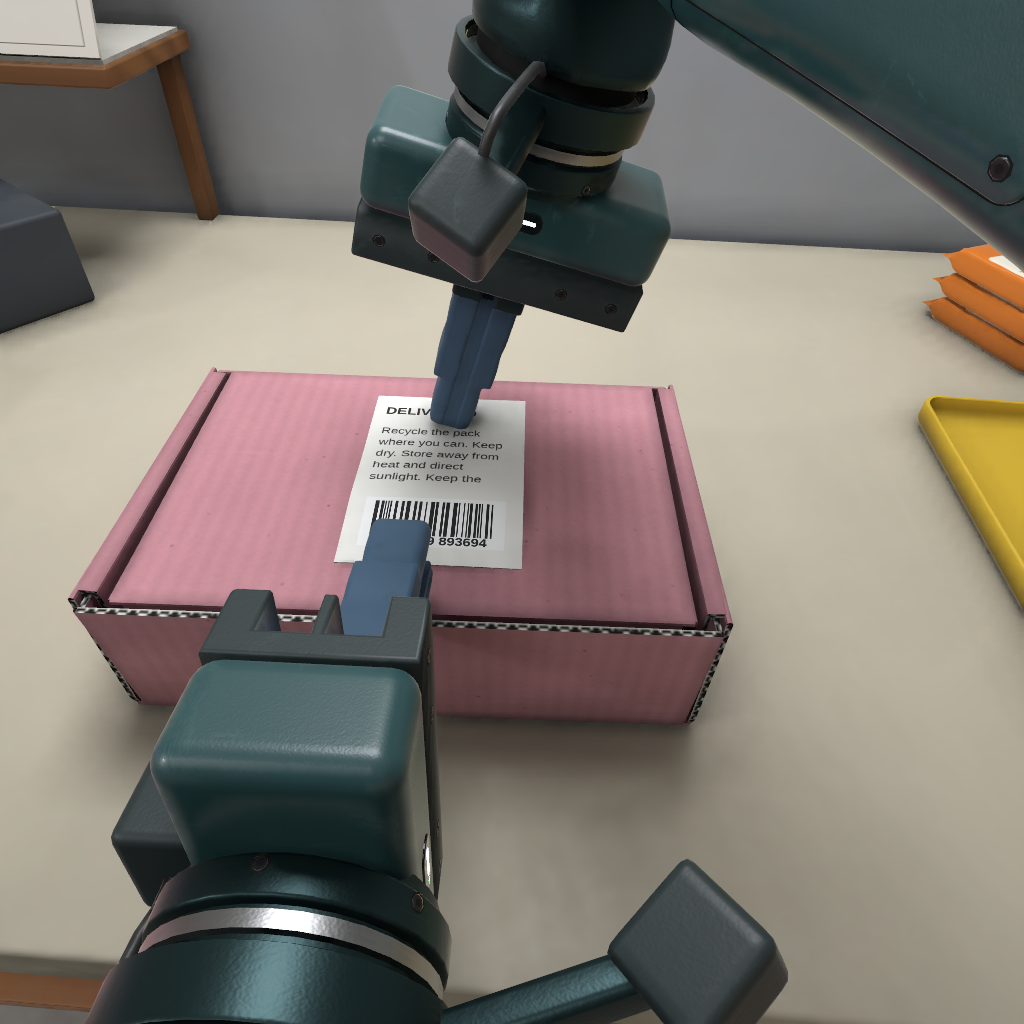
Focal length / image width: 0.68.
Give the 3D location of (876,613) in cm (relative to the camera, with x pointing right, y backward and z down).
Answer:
(19.0, -36.7, 5.3)

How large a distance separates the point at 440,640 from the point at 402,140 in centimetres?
17.6

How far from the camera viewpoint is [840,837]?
0.282m

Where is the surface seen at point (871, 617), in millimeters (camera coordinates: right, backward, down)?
(186, -364, 55)

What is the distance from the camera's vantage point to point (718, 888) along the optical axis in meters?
0.132

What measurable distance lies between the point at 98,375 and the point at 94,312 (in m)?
0.101

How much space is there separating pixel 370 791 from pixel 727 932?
2.70 inches

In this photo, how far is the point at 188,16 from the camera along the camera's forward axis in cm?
62.2

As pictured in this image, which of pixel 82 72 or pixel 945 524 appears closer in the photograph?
pixel 945 524

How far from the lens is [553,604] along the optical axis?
273 mm

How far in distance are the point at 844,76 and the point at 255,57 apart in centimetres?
67.2

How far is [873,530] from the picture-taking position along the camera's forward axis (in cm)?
41.2

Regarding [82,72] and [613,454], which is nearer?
[613,454]

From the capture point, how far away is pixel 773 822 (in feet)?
0.938

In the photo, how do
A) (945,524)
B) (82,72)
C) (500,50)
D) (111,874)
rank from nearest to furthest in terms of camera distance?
1. (500,50)
2. (111,874)
3. (945,524)
4. (82,72)

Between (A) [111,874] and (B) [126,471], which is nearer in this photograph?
(A) [111,874]

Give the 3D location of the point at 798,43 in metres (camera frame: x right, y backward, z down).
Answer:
(0.058, -0.142, -0.094)

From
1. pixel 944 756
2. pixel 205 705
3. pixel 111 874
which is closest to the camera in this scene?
pixel 205 705

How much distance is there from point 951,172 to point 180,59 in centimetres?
72.0

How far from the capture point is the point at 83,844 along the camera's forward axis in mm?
272

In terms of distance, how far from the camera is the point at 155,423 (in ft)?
1.533

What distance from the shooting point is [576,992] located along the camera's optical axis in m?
0.129

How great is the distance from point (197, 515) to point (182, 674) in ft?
0.219
